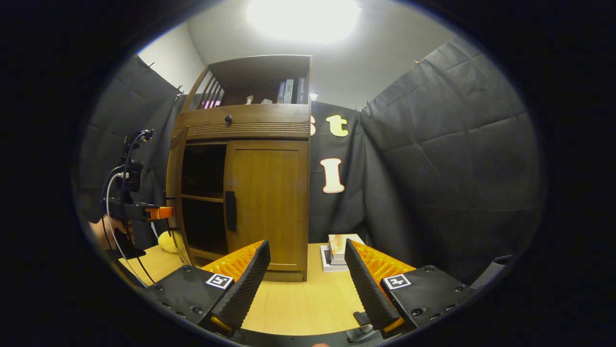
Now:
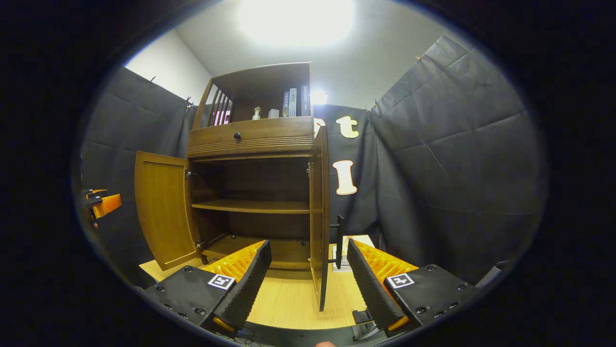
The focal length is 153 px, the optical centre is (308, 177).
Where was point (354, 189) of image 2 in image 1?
[341, 187]
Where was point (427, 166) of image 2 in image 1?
[418, 166]
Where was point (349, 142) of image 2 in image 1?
[338, 141]
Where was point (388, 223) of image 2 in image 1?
[375, 223]
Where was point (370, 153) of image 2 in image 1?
[358, 152]
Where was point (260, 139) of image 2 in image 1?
[252, 124]
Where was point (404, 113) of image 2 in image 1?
[397, 114]
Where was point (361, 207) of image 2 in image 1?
[348, 207]
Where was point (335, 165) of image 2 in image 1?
[322, 162]
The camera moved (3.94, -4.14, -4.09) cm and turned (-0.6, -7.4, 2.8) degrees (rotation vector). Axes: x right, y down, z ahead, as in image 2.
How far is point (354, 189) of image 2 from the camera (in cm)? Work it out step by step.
Same point in image 1: (341, 187)
Lens distortion: small
Corrected for the turn = (341, 187) rotated by (0.6, 7.4, -2.8) degrees = (363, 184)
Parallax in x = 363 − 354 = 9 px, too small to triangulate
Depth by eye ≈ 117.0 cm
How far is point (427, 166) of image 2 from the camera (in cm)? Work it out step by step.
Same point in image 1: (418, 166)
Lens distortion: too large to triangulate
Depth by eye ≈ 61.2 cm
